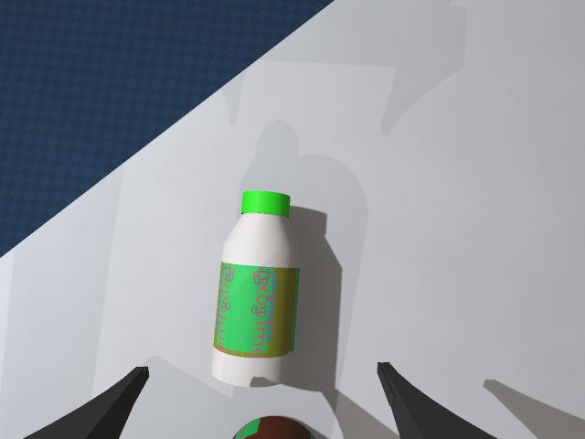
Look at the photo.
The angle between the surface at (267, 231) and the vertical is 59°.
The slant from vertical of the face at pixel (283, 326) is 42°.
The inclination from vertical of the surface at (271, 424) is 0°.
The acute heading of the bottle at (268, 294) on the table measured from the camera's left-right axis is 86°.
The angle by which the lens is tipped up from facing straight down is 6°.
